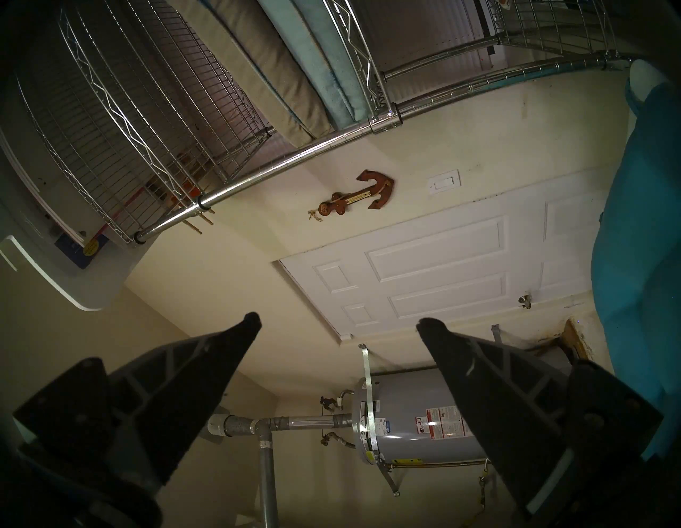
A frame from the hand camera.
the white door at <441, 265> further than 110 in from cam No
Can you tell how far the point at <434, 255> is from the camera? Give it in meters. Estimated at 1.199 m.
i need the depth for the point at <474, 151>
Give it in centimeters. The depth is 83.0 cm.
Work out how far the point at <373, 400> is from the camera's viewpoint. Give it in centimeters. About 166.6 cm from the camera.
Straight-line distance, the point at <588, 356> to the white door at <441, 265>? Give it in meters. About 1.021 m apart.
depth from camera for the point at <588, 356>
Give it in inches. It's roughly 46.1 in from the lens.
